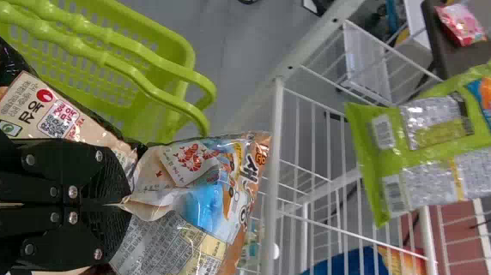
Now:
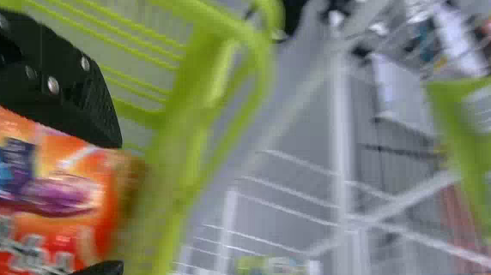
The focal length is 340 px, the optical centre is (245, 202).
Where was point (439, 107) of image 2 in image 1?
[355, 124]
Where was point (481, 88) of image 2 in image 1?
[382, 114]
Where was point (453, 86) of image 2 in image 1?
[365, 110]
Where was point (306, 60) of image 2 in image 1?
[277, 23]
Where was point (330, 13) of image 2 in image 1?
out of view
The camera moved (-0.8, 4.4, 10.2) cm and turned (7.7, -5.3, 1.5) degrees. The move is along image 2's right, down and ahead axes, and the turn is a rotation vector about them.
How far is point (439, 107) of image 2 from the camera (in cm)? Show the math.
Same point in image 1: (355, 124)
Lens distortion: small
With the camera's turn undone = (355, 124) rotated by (-7.7, 5.3, -1.5) degrees = (386, 166)
Shift in y = 166 - 107 = 59 px
Pixels from centre = 166 - 202 = -36 px
Depth = (focal length * move down - pixels from centre * move ahead) / shift = (340 * 4.4 - (-36) * 10.2) / 59 = (1496 - (-367.2)) / 59 = 1863.2 / 59 = 31.6 cm
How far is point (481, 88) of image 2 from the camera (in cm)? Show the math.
Same point in image 1: (382, 114)
Lens distortion: small
With the camera's turn undone = (382, 114) rotated by (-7.7, 5.3, -1.5) degrees = (414, 155)
Shift in x = 414 - 481 = -67 px
Pixels from centre = 414 - 245 = 169 px
Depth = (focal length * move right - pixels from centre * move ahead) / shift = (340 * (-0.8) - 169 * 10.2) / (-67) = (-272 - 1723.8) / (-67) = -1995.8 / (-67) = 29.8 cm
